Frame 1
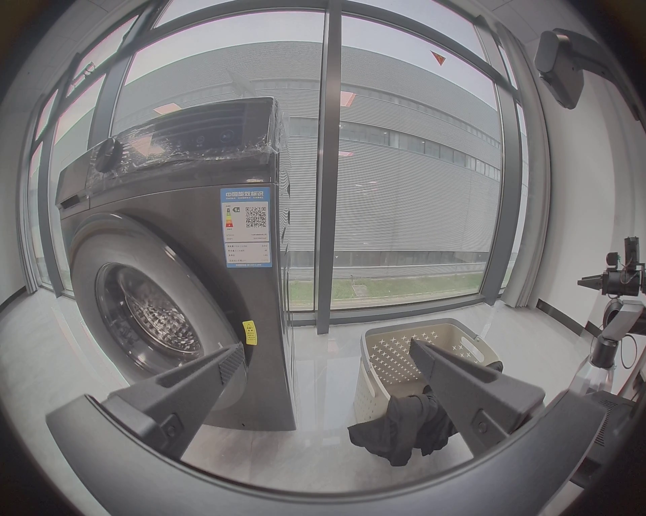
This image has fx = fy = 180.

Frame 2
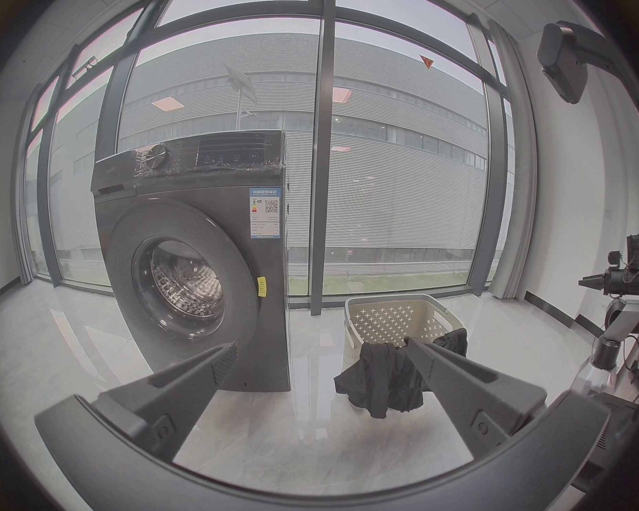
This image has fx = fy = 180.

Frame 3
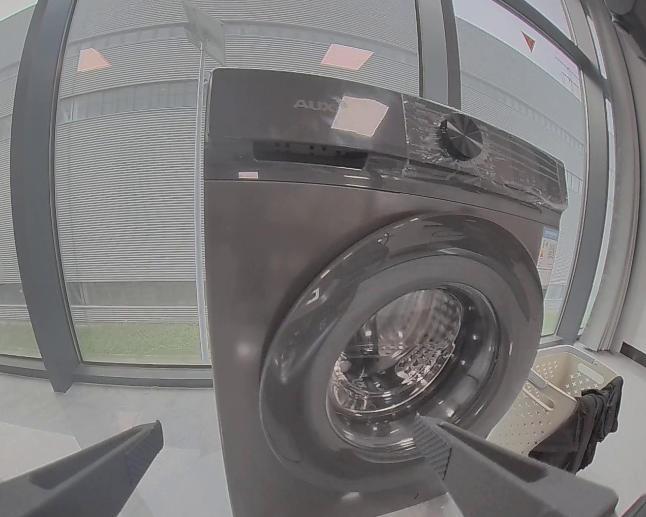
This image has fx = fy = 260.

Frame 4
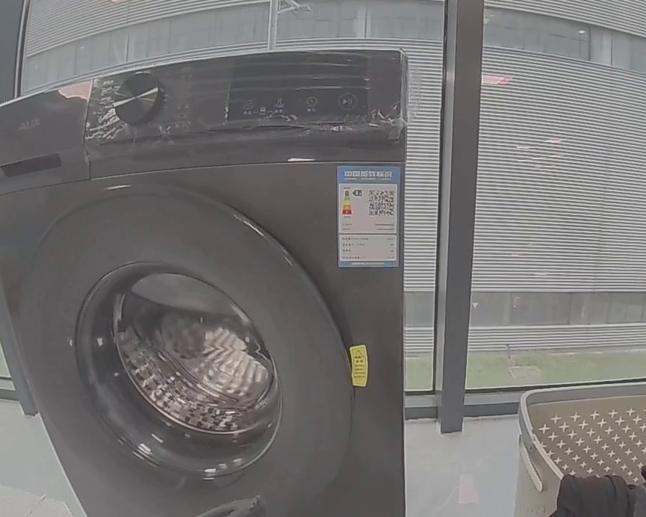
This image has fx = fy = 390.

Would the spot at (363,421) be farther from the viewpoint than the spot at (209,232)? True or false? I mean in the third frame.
True
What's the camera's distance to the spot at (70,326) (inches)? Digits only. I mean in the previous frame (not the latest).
29.1
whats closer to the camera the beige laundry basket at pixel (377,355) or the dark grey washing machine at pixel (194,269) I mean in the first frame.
dark grey washing machine
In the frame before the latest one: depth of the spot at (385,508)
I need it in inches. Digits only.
17.9
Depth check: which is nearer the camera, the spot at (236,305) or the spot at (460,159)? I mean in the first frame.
spot at (236,305)
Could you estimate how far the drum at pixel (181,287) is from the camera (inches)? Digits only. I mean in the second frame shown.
19.6
